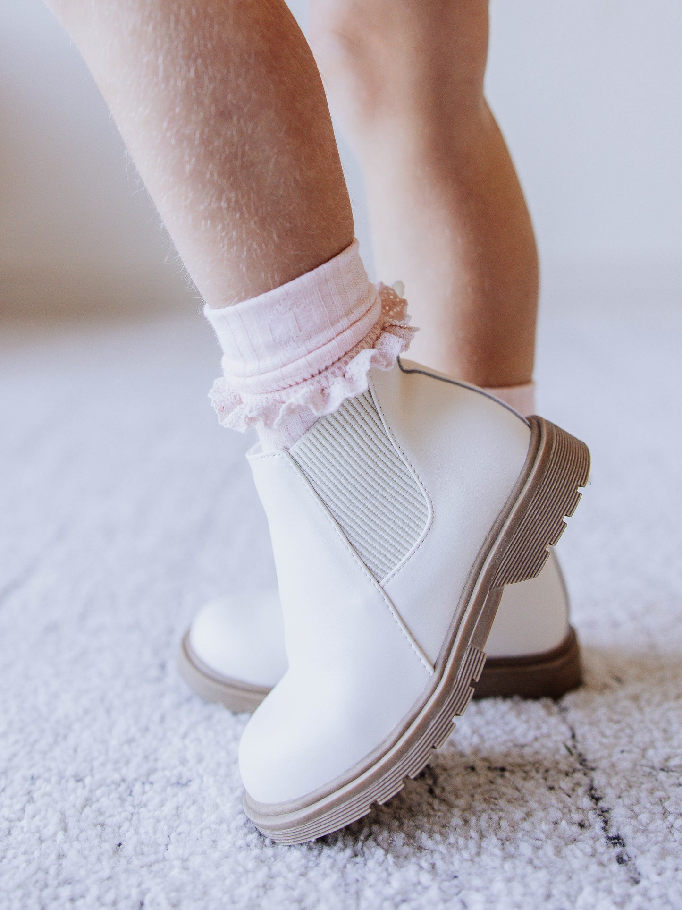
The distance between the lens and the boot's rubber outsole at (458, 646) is 38.8 centimeters.
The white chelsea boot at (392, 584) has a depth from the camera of 38.7 centimeters.
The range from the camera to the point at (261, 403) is 37.2 centimeters.
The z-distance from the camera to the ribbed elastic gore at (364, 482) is 38.8 centimeters.
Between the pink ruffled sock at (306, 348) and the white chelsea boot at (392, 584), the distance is 8.6 centimeters.
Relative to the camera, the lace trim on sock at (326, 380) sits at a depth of 37.2 centimeters.
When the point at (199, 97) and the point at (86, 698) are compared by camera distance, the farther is the point at (86, 698).
